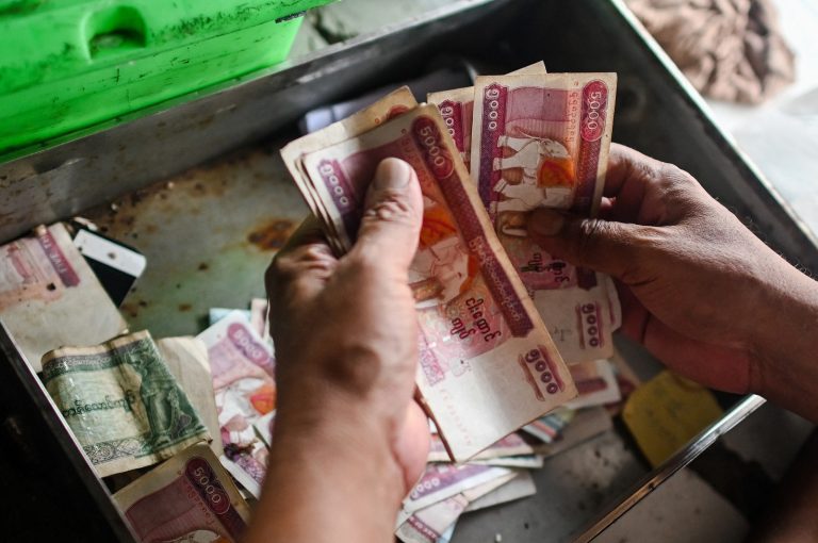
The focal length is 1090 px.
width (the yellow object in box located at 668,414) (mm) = 50
